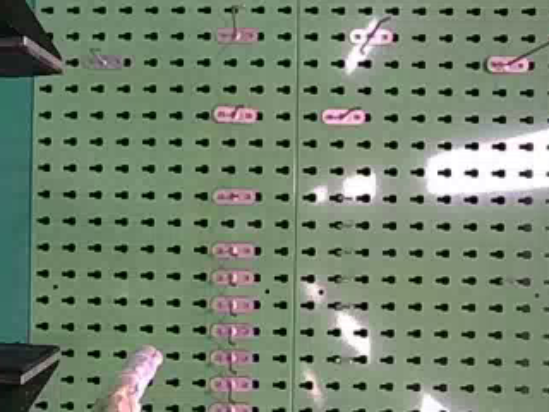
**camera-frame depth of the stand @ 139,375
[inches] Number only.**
14.5

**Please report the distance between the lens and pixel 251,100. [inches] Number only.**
27.1

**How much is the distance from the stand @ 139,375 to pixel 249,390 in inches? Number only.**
14.5

